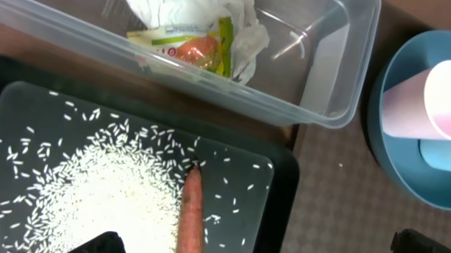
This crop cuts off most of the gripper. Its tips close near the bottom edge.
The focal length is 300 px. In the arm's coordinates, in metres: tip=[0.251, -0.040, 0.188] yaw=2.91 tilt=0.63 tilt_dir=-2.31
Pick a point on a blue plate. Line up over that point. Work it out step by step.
Blue plate: at (449, 190)
Going straight down, the gripper lands at: (189, 195)
Gap right in the picture ≈ 0.298 m
Gap up in the picture ≈ -0.001 m
Picture right, in the arm's axes = (cos(yaw), sin(yaw)) = (cos(2.91), sin(2.91)) = (-0.973, 0.230)
Picture up, in the arm's axes = (-sin(yaw), cos(yaw)) = (-0.230, -0.973)
Move = gap right * picture right + gap up * picture up = 0.298 * (-0.973, 0.230) + (-0.001) * (-0.230, -0.973) = (-0.290, 0.070) m
Goal = tip + move = (0.251, -0.040) + (-0.290, 0.070) = (-0.039, 0.030) m
Distance to move = sqrt((-0.290)^2 + 0.070^2) = 0.298 m
Already lined up (within 0.02 m)? 0.298 >= 0.02, so no
